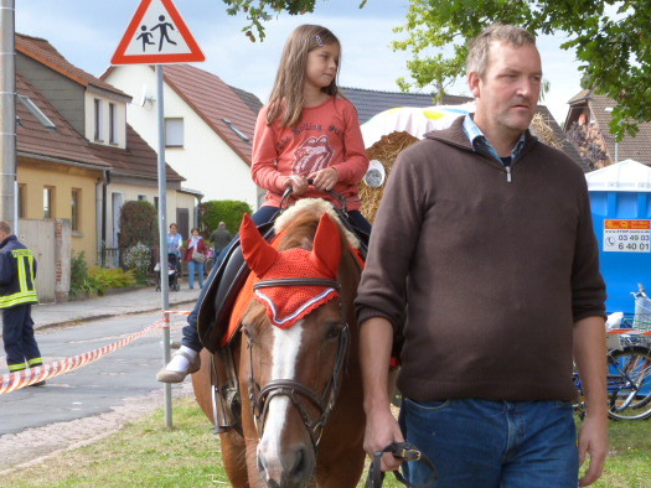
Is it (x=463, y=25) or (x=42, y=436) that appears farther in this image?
(x=42, y=436)

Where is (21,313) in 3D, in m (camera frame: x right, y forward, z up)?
(-4.04, 14.29, -0.93)

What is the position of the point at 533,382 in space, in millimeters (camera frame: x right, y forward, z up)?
(633, 3223, -420)

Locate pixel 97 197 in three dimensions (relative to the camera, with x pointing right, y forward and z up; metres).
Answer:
(-7.80, 36.69, 1.59)

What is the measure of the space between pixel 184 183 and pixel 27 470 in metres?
42.2

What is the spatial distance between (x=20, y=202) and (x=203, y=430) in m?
23.3

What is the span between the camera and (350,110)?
4.83m

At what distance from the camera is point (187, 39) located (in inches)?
354

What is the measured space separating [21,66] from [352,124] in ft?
114

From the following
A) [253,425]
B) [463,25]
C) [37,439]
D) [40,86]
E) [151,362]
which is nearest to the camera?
[253,425]

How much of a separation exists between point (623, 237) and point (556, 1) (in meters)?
4.98

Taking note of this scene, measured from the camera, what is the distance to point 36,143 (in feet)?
108

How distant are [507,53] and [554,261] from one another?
663mm

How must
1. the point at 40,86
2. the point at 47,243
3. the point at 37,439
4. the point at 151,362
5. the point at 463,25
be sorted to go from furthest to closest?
the point at 40,86 → the point at 47,243 → the point at 151,362 → the point at 37,439 → the point at 463,25

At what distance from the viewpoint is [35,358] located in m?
14.5

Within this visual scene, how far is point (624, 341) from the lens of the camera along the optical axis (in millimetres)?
11927

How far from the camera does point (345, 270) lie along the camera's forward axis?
399 cm

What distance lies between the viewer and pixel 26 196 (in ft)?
105

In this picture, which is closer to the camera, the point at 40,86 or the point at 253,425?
the point at 253,425

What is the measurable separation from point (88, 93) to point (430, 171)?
35.6 metres

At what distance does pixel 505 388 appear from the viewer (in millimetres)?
3206

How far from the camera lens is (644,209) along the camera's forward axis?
39.3ft

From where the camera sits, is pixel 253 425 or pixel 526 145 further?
pixel 253 425
